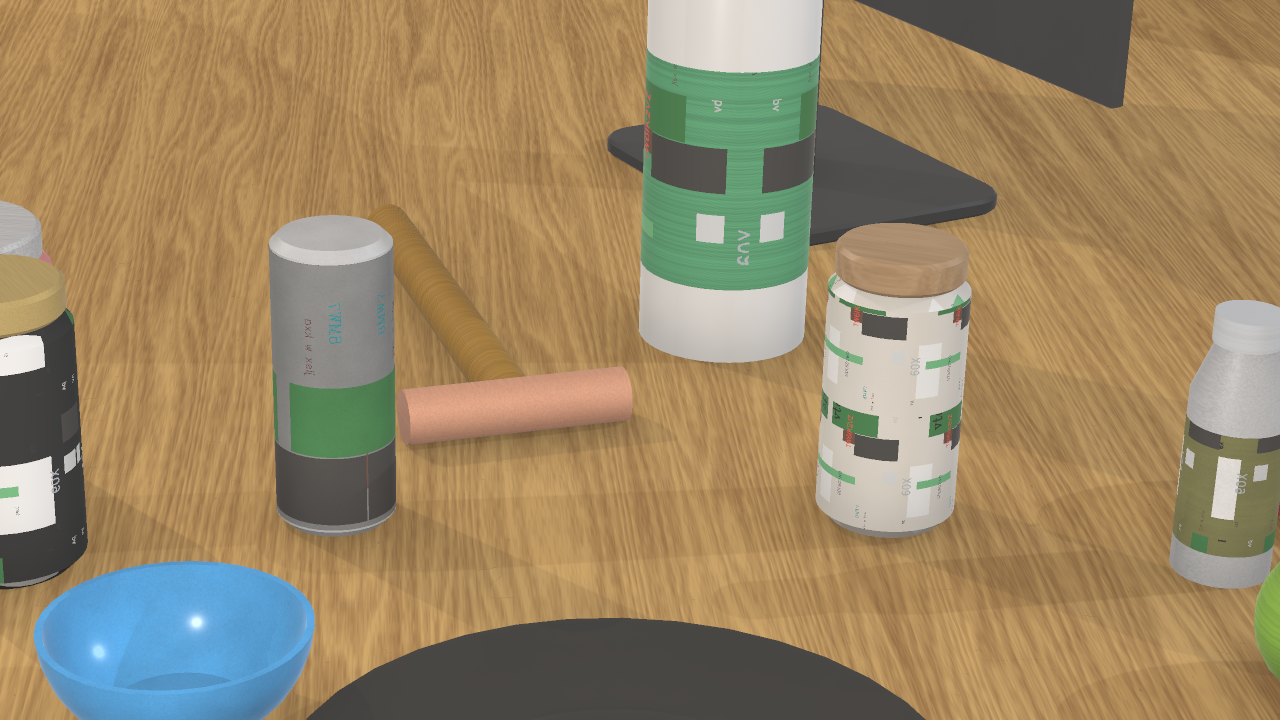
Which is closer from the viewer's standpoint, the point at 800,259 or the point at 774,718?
the point at 774,718

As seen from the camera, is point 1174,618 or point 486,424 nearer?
point 1174,618

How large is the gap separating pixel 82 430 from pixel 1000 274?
529 mm

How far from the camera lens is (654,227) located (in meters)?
1.321

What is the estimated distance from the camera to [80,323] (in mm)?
1354

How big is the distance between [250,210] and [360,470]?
1.441 feet

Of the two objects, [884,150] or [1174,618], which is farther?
[884,150]

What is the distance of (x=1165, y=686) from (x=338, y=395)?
1.200 ft

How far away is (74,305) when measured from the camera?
1377mm

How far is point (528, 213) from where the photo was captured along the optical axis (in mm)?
1531

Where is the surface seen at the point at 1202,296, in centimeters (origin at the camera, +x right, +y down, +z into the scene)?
(31.3, -3.5, 143.4)

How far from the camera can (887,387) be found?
1.113m

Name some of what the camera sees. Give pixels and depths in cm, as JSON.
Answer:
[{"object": "bowl", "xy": [175, 643], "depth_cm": 101.6}, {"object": "jar", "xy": [893, 379], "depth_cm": 111.1}]

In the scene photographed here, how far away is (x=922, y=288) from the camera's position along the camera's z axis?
1.098m

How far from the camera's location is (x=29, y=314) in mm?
1037

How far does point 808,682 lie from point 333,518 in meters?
0.242

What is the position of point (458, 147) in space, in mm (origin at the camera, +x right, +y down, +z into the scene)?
(-116, -136, 1644)

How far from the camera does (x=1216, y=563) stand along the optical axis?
3.632 ft
